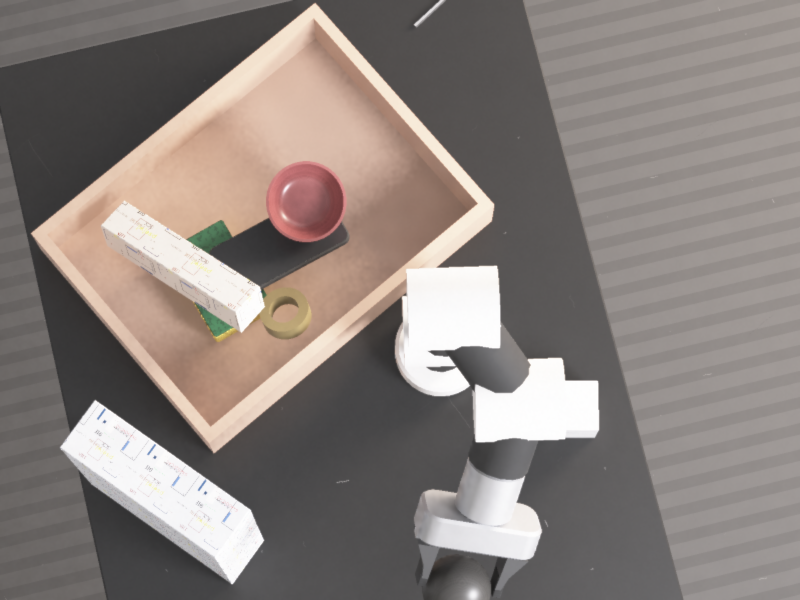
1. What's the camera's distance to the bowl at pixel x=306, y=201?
2.73 m.
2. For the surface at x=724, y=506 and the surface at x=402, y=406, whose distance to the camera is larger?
The surface at x=724, y=506.
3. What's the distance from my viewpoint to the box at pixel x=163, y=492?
2.46 m.
